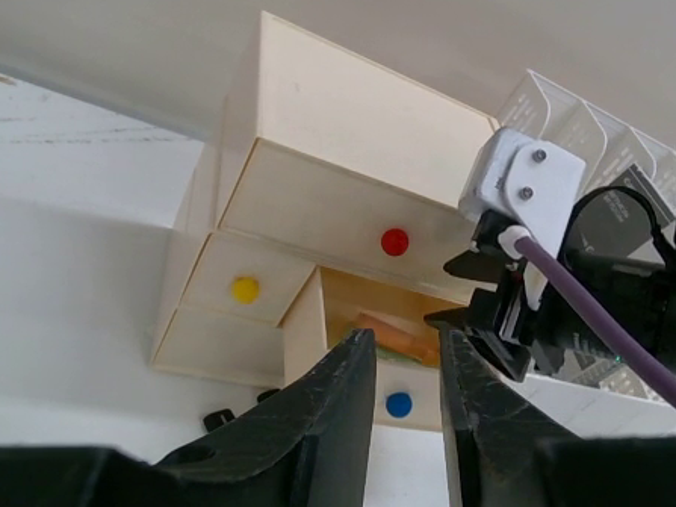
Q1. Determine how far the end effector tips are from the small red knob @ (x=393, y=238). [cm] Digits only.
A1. 26

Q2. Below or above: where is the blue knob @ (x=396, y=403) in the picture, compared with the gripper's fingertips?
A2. below

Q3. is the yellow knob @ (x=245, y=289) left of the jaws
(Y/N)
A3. Y

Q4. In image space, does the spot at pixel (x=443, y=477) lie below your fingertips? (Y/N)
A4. Y

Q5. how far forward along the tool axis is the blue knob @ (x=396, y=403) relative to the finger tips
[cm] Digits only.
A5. 11

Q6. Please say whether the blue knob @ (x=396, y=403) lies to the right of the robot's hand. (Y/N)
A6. N

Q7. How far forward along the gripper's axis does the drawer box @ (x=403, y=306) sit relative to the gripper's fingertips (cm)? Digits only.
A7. 20

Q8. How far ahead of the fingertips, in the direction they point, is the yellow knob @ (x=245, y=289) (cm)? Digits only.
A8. 17

